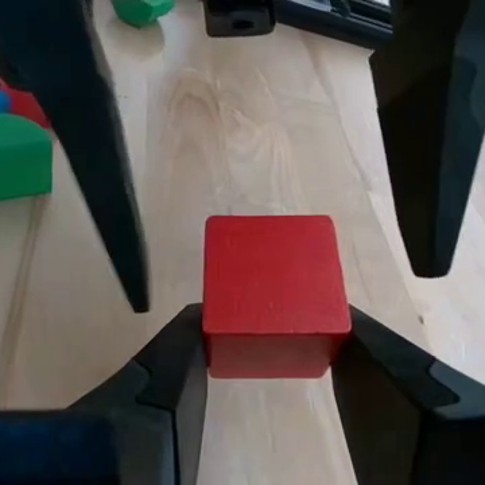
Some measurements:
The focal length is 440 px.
How wide is the red cube at column 276, row 310, so I know how far to open the claw? Answer: 3.0 centimetres.
How far from the camera would you say the red cube at column 276, row 310 is? Answer: 9.1 centimetres.
